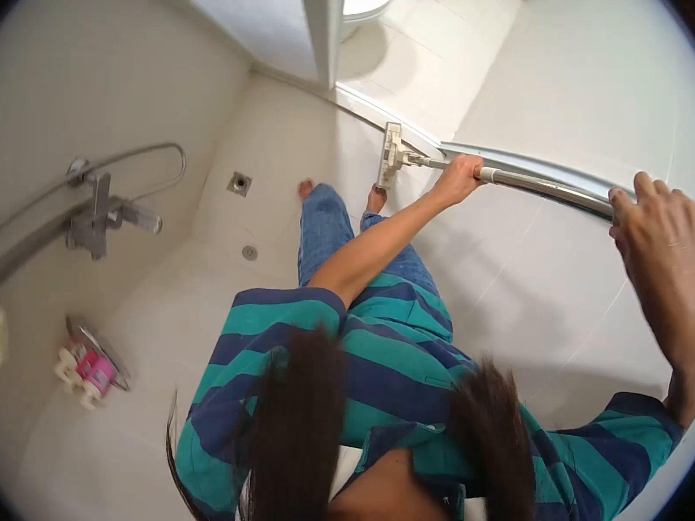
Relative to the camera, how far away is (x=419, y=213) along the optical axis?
375 mm

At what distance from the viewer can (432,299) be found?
45.7 cm

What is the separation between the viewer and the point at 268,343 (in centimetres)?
21.2

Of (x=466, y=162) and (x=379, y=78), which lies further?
(x=379, y=78)

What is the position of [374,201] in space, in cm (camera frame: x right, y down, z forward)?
(11.8, -25.6, 113.0)

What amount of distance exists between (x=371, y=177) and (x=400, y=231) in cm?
83.2

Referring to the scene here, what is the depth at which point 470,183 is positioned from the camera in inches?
15.34

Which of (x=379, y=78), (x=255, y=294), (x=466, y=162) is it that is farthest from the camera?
(x=379, y=78)

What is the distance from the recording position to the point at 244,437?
12.8 centimetres

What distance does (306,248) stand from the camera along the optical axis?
58.2 cm

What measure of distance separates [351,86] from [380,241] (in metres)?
0.892

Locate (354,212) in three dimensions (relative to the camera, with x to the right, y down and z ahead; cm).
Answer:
(3.4, -22.1, 123.0)

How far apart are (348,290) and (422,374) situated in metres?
0.140

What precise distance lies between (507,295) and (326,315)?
0.470 metres

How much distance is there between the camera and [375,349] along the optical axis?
0.225m

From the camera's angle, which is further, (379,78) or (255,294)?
(379,78)

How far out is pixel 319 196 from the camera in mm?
676

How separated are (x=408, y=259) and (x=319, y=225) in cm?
21.6

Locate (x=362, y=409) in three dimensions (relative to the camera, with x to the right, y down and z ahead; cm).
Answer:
(1.2, 11.0, 17.6)

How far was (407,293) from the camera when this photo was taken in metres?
0.421

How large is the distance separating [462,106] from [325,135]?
2.041 ft

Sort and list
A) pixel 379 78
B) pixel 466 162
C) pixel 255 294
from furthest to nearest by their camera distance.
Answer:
pixel 379 78
pixel 466 162
pixel 255 294
